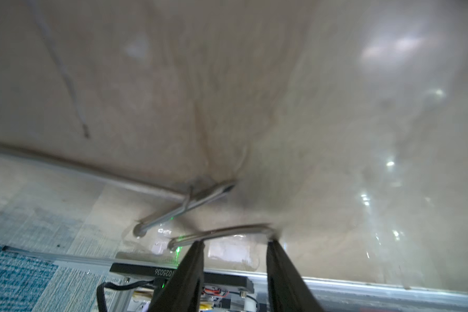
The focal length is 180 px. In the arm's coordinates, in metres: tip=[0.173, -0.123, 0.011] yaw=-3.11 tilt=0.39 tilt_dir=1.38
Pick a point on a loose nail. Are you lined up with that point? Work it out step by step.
Loose nail: at (219, 233)
Spot straight below the gripper: (240, 242)
Gap right in the image ≈ -0.011 m
Gap up in the image ≈ 0.014 m
Image right, in the arm's axes = (cos(yaw), sin(yaw)) = (cos(-3.11), sin(-3.11)) = (-1.000, -0.032)
Image up, in the arm's axes = (-sin(yaw), cos(yaw)) = (0.032, -1.000)
Move = gap right × image right + gap up × image up = -0.011 × (-1.000, -0.032) + 0.014 × (0.032, -1.000) = (0.011, -0.014) m
Goal = tip + move = (0.173, -0.123) + (0.011, -0.014) = (0.184, -0.137) m
Distance to move = √(0.011² + (-0.014)²) = 0.018 m
Lined up (within 0.02 m)? 0.018 < 0.02, so yes
